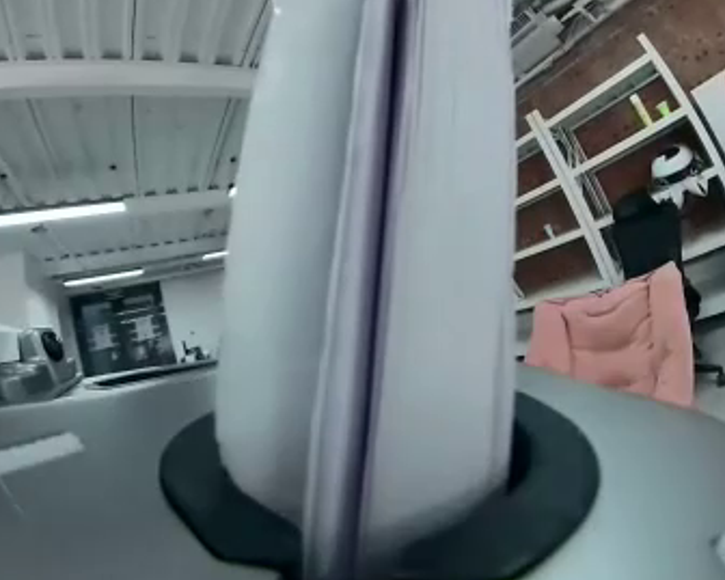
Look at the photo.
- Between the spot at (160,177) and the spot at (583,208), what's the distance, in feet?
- 13.1 ft.
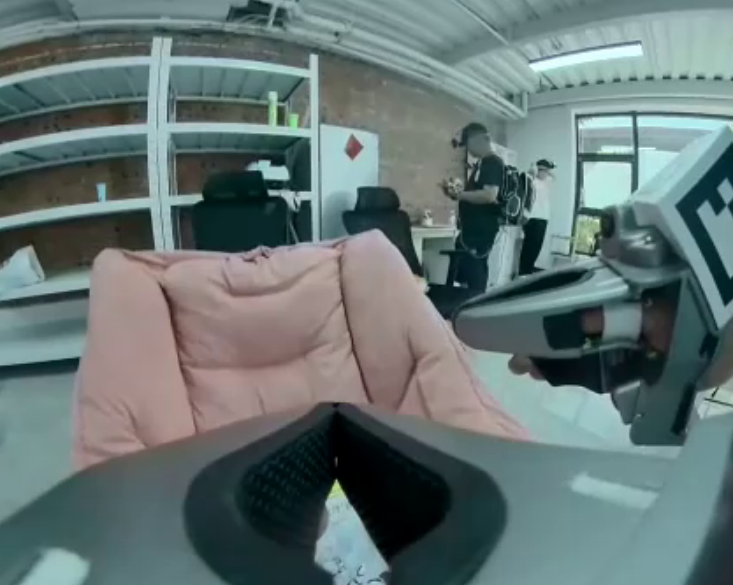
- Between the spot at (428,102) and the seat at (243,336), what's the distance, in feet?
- 12.0 ft.
